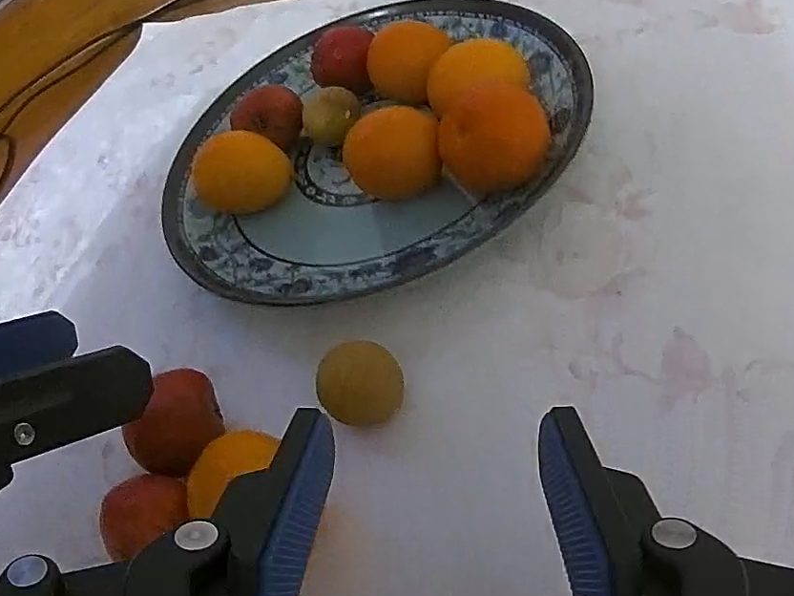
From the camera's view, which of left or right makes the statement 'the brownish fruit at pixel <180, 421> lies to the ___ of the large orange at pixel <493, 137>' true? left
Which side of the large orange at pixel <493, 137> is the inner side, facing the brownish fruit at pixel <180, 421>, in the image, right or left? left
